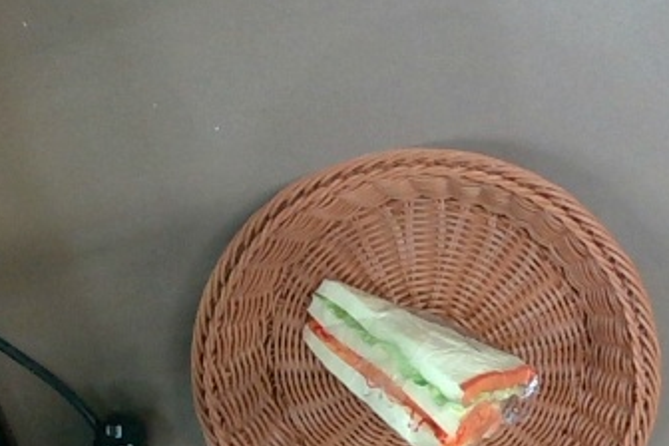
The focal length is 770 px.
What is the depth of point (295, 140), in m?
0.504
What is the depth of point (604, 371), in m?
0.511
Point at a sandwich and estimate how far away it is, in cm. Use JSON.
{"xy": [419, 371], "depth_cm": 43.8}
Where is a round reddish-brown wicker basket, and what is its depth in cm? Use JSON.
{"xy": [574, 437], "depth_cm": 53.1}
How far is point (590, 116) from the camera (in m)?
0.497
